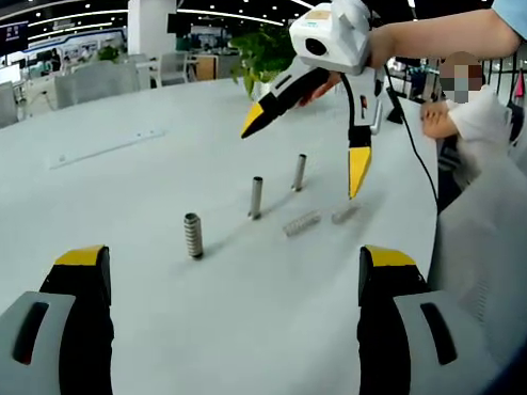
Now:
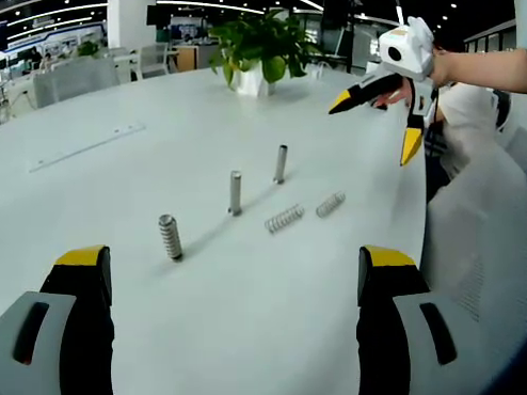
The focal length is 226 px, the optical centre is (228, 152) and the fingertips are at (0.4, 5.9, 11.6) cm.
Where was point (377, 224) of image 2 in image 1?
[389, 233]
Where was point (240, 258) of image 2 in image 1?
[258, 259]
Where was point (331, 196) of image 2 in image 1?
[347, 205]
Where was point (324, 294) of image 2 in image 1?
[336, 297]
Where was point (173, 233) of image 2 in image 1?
[196, 231]
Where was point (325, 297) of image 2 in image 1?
[336, 300]
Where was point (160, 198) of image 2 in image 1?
[178, 199]
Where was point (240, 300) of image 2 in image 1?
[256, 299]
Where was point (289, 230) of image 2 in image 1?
[305, 235]
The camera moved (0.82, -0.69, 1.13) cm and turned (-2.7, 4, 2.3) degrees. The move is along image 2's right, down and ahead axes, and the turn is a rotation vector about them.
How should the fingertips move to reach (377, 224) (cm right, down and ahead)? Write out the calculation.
Match in image 1: (389, 233)
Lens distortion: too large to triangulate
Depth by eye ≈ 23.9 cm
Right of the camera ≈ 19.4 cm
Down from the camera ≈ 9.5 cm
Offset = (right, down, depth) - fingertips = (19.4, 9.5, 23.9) - (0.4, 5.9, 11.6) = (19.0, 3.6, 12.3) cm
Between the fingers? no
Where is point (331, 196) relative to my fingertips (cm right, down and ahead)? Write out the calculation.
Match in image 1: (347, 205)
Lens distortion: too large to triangulate
Depth by eye ≈ 28.1 cm
Right of the camera ≈ 13.9 cm
Down from the camera ≈ 6.1 cm
Offset = (right, down, depth) - fingertips = (13.9, 6.1, 28.1) - (0.4, 5.9, 11.6) = (13.5, 0.2, 16.5) cm
Between the fingers? no
